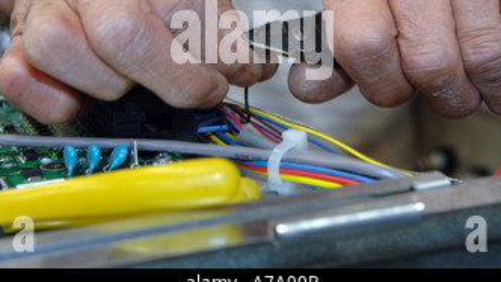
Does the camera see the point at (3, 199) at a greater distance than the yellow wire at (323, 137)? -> no
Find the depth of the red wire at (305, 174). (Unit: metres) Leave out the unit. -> 0.368
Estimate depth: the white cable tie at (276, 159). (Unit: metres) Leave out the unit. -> 0.366
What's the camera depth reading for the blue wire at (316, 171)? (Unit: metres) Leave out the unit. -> 0.368
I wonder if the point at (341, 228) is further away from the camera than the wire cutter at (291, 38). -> no
